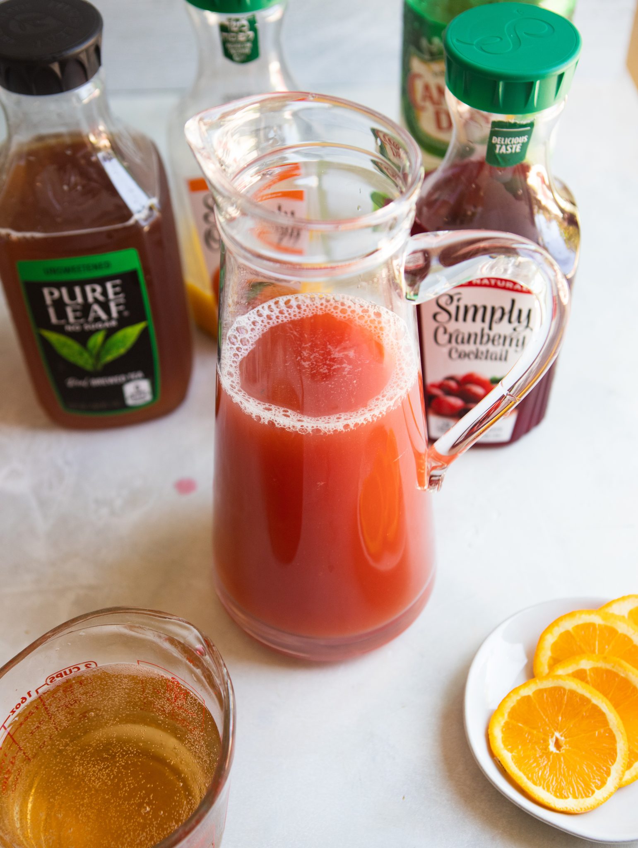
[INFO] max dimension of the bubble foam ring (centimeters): 9.3
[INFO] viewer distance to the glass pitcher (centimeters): 63.8
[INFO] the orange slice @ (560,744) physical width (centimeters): 7.3
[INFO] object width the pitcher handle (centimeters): 7.7
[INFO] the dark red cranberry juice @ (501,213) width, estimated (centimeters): 9.1
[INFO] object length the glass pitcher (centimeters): 27.0
